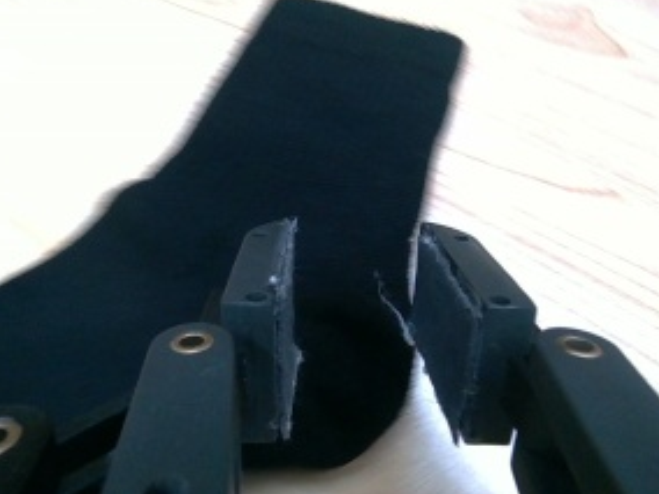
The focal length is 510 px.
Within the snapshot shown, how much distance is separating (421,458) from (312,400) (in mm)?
27

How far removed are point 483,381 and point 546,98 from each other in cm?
12.5

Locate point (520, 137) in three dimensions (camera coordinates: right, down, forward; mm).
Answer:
(60, -34, 159)

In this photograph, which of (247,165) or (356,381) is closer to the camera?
(356,381)

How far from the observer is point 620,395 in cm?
6.1

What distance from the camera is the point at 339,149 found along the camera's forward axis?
6.06 inches

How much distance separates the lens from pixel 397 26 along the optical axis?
0.183m

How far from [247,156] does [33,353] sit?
79 mm

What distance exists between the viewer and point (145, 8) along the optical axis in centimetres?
18.5

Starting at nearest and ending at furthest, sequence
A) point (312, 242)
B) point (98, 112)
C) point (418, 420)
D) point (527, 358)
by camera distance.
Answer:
point (527, 358) → point (418, 420) → point (312, 242) → point (98, 112)

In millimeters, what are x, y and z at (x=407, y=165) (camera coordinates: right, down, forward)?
(23, -24, 152)

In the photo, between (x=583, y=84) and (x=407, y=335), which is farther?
(x=583, y=84)

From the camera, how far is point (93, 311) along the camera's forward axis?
0.125 metres

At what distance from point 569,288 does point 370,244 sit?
0.053 meters

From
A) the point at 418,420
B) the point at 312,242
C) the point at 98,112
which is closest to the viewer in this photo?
the point at 418,420

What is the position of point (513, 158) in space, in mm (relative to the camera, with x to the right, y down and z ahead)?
(56, -27, 155)

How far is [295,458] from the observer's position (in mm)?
110

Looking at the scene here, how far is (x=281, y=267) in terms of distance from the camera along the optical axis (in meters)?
0.084

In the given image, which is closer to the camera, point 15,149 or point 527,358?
point 527,358

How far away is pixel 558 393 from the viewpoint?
0.204 ft

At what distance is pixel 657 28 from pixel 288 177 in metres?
0.150

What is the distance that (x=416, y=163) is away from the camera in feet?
0.500

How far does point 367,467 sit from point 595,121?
5.05 inches
